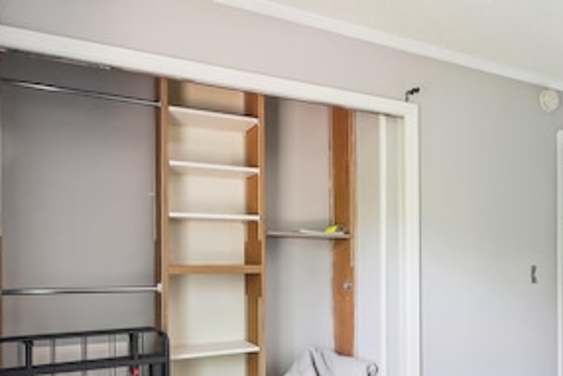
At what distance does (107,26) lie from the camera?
2.33 meters

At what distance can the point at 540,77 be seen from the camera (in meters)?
3.23

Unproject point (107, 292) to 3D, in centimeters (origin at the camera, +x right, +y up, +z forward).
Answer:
(-80, -51, 260)

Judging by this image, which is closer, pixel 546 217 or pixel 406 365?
pixel 406 365

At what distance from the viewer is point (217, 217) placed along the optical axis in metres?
2.70

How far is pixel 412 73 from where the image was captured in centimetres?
289

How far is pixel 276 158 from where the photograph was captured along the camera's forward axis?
10.4 ft

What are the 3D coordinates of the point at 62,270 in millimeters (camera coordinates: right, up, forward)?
(-1001, -409, 2628)

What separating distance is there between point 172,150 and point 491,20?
1745mm

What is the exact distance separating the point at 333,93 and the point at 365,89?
200 millimetres

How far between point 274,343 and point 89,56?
1742 millimetres

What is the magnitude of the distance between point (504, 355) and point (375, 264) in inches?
40.4

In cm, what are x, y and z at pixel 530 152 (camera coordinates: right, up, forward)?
(160, 23, 317)

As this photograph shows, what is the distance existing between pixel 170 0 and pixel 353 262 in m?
1.58

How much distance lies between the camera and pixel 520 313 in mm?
2987

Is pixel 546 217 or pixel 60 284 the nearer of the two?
pixel 60 284

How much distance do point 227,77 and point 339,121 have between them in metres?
0.96

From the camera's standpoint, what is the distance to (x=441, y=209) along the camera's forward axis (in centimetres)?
285

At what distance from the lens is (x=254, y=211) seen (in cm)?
288

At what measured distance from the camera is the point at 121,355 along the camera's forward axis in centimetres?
257
